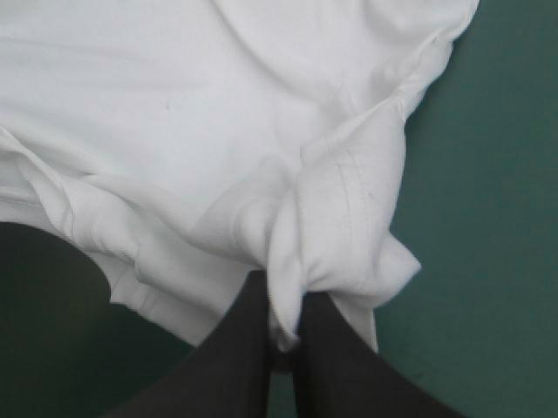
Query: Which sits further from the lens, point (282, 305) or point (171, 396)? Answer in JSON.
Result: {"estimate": "point (282, 305)"}
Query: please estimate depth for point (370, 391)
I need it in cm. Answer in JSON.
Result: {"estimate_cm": 6.6}
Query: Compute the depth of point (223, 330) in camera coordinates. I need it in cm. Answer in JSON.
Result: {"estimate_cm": 8.6}
